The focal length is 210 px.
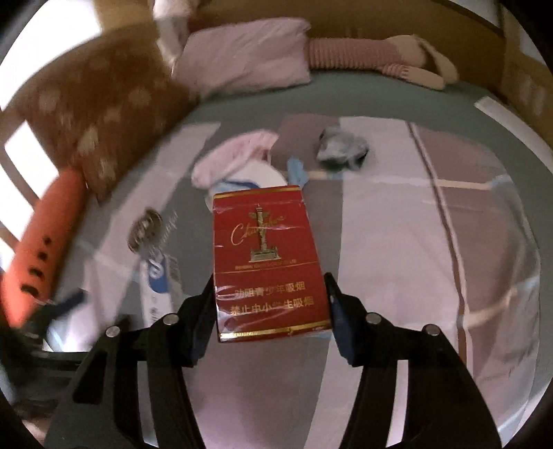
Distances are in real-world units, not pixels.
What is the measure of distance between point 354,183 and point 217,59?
0.666 m

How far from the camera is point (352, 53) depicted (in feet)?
1.858

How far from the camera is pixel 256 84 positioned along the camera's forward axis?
0.555 m

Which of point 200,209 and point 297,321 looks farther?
point 200,209

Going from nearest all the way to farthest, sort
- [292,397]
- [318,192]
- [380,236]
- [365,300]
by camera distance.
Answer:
[292,397] → [365,300] → [380,236] → [318,192]

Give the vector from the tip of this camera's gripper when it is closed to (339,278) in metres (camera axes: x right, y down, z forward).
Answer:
(0.066, 0.019, 0.078)

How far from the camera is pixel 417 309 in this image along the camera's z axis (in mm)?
167

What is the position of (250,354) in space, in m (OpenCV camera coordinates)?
(-0.023, 0.126, 0.177)

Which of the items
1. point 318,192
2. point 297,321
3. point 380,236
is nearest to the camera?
point 297,321

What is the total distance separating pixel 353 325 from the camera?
72 mm

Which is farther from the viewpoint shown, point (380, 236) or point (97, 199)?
point (97, 199)

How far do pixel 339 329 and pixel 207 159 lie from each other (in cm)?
29.1

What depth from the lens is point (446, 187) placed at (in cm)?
24.3

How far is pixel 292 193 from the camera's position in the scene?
5.27 inches

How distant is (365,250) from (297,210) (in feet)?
0.437

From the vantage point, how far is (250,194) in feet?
0.439

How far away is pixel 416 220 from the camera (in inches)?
8.90

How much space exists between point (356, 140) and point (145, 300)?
0.363 metres

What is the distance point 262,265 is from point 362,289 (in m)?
0.138

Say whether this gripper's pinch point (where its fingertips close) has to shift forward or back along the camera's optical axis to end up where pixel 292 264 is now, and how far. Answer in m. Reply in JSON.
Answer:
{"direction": "back", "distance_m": 0.022}

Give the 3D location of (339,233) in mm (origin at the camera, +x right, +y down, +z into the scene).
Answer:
(75, 11, 239)

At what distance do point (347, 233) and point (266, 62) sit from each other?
2.073 feet

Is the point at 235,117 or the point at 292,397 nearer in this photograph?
the point at 292,397

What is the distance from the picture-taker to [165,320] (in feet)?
0.236

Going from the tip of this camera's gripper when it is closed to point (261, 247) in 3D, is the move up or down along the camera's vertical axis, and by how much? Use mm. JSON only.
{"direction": "up", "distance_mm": 24}

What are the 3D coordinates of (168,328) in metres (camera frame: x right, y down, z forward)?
(-0.041, 0.040, 0.067)

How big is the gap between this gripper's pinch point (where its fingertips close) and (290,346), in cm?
9.3
